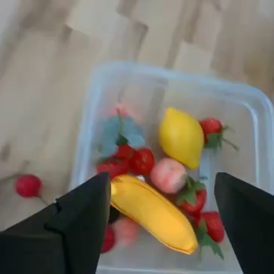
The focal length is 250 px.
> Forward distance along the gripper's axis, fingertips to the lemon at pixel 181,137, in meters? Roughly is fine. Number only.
0.12
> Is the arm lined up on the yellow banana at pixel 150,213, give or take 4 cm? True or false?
False
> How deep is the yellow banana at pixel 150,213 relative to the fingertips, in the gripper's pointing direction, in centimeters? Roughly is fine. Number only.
8
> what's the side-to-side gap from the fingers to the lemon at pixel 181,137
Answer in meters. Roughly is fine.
right 0.03
